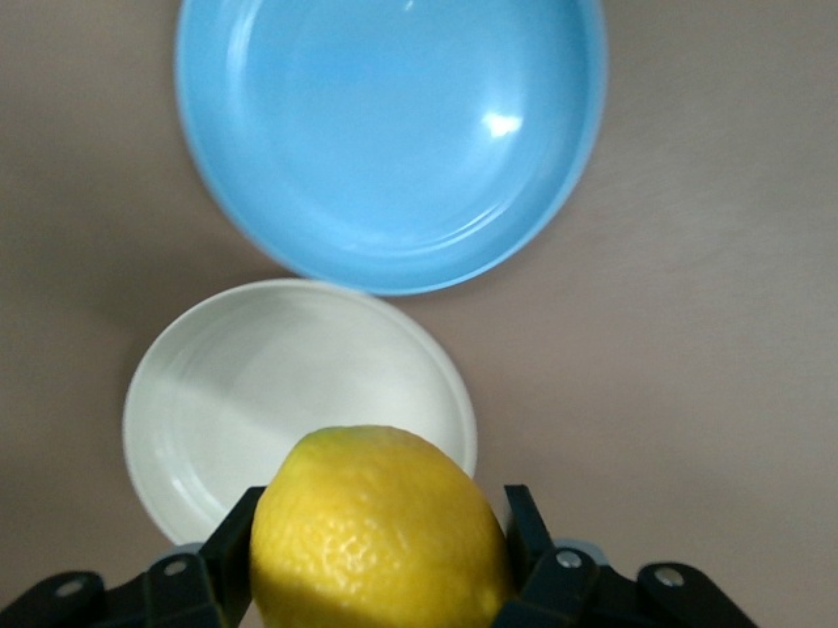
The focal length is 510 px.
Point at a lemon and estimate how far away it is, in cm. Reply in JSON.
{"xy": [376, 535], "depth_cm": 11.2}
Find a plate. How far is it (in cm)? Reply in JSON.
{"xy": [390, 143], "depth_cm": 27.0}
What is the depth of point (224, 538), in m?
0.122
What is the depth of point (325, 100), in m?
0.266
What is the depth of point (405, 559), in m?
0.110
